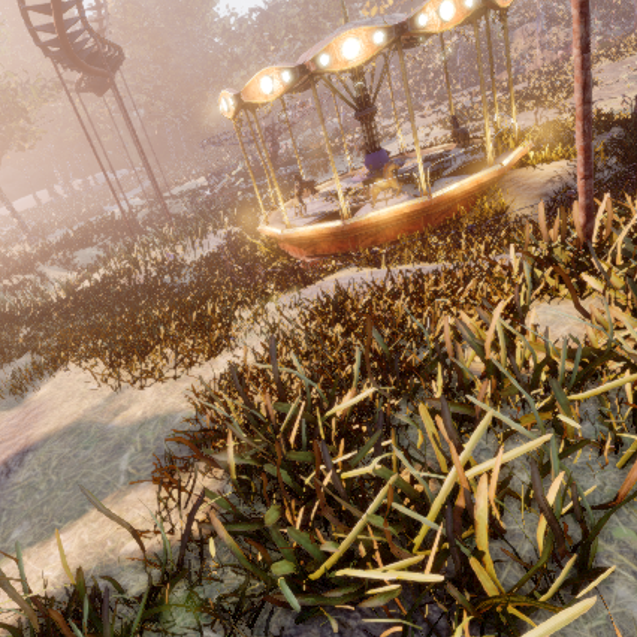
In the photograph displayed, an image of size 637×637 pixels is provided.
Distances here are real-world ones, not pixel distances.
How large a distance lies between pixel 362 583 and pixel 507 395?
2.04 m

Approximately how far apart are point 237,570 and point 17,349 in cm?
1105

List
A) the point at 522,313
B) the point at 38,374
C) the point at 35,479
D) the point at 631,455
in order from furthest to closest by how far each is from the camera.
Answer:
the point at 38,374
the point at 35,479
the point at 522,313
the point at 631,455

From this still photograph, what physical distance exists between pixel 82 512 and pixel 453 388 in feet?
13.6

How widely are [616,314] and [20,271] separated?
30014 mm

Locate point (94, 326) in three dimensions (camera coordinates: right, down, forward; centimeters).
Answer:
(-546, 21, 1104)

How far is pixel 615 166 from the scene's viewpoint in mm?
12355

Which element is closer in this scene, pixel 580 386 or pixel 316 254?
pixel 580 386

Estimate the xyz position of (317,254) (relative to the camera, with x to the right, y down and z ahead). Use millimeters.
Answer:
(-114, -1723, 13895)

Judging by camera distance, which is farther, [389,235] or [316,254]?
[316,254]

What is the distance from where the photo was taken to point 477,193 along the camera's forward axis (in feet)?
43.0

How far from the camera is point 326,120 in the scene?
59921 mm

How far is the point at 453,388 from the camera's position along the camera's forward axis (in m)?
4.78

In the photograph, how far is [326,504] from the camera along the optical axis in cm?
349

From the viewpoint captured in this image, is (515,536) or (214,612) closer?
(214,612)

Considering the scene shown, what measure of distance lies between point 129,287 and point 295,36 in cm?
8183

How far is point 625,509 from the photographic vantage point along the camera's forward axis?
3445 mm

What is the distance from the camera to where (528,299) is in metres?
5.52

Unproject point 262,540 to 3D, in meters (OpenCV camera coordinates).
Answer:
(-0.49, 1.91, 3.89)

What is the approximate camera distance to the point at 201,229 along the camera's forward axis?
22.8m

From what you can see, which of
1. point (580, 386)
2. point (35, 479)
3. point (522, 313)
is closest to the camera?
point (580, 386)

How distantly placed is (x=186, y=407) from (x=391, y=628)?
4261mm

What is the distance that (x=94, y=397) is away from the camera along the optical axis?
24.6 ft
